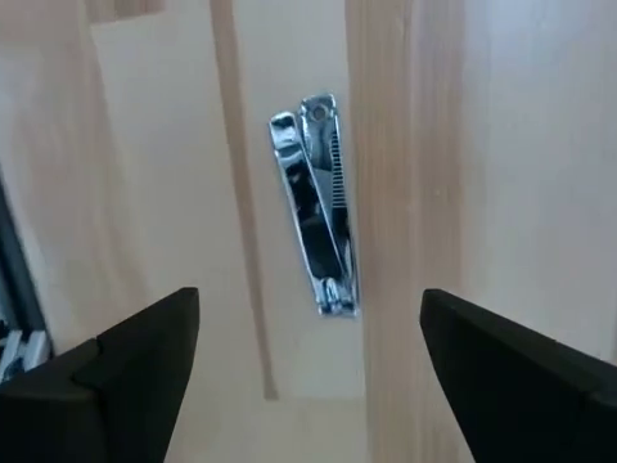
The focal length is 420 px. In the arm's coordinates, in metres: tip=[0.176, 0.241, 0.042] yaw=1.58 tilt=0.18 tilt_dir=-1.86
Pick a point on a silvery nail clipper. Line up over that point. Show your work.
Silvery nail clipper: pixel (318, 205)
Where the gripper would land: (321, 243)
Error right in the picture ~ -0.002 m
Error up in the picture ~ 0.015 m
Picture right, in the arm's axes = (cos(yaw), sin(yaw)) = (cos(1.58), sin(1.58)) = (-0.009, 1.000)
Picture up, in the arm's axes = (-sin(yaw), cos(yaw)) = (-1.000, -0.009)
Move = error right * picture right + error up * picture up = -0.002 * (-0.009, 1.000) + 0.015 * (-1.000, -0.009) = (-0.015, -0.002) m
Target = tip + move = (0.176, 0.241) + (-0.015, -0.002) = (0.161, 0.239) m
Length of the move = sqrt((-0.015)**2 + (-0.002)**2) = 0.015 m
Lined up before the move (within 0.02 m)? 0.015 < 0.02, so yes
